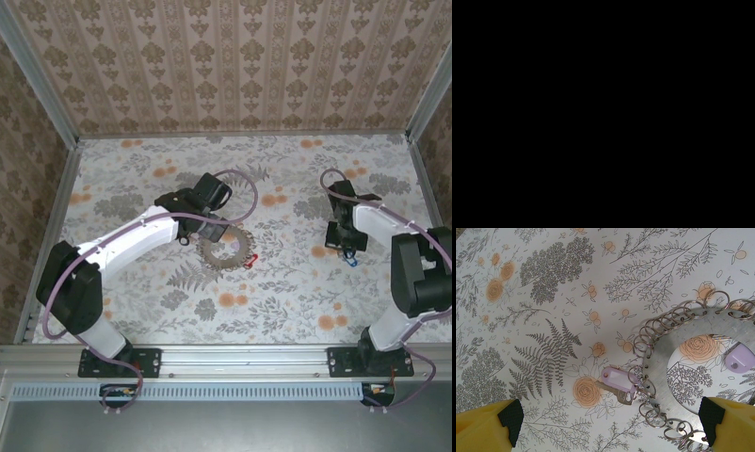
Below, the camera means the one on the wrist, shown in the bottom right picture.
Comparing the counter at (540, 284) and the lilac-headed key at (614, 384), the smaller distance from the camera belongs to the lilac-headed key.
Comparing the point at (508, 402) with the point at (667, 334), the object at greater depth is the point at (667, 334).
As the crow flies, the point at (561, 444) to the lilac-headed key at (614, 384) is 11.7 cm.
